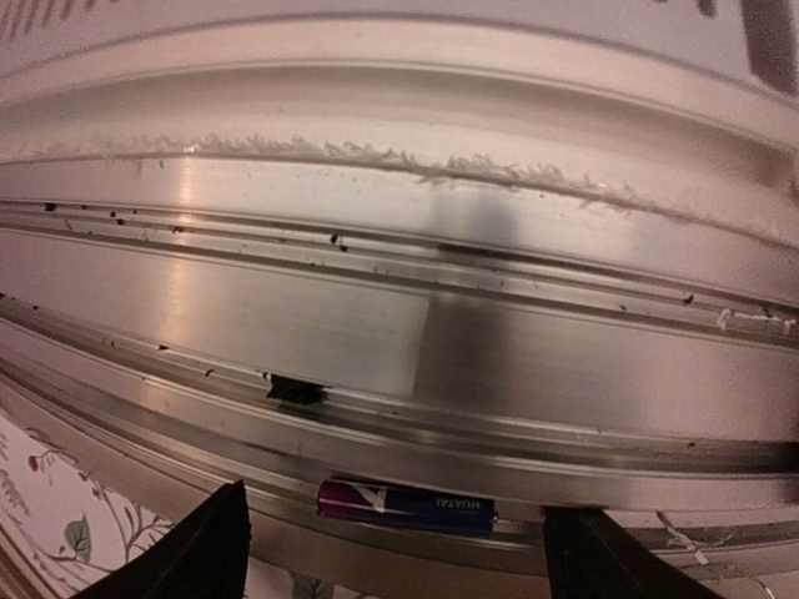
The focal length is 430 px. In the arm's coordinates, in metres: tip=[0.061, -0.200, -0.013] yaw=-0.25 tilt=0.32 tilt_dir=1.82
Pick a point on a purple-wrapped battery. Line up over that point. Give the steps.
Purple-wrapped battery: pixel (381, 504)
Going straight down, the gripper lands at: (397, 509)
Error right in the picture ≈ -0.003 m
Error up in the picture ≈ 0.007 m
Picture right, in the arm's axes = (cos(yaw), sin(yaw)) = (cos(-0.25), sin(-0.25)) = (0.969, -0.247)
Picture up, in the arm's axes = (-sin(yaw), cos(yaw)) = (0.247, 0.969)
Move = error right × picture right + error up × picture up = -0.003 × (0.969, -0.247) + 0.007 × (0.247, 0.969) = (-0.001, 0.008) m
Goal = tip + move = (0.061, -0.200) + (-0.001, 0.008) = (0.060, -0.192) m
Length of the move = √((-0.001)² + 0.008²) = 0.008 m
Lined up before the move (within 0.02 m)? 0.008 < 0.02, so yes
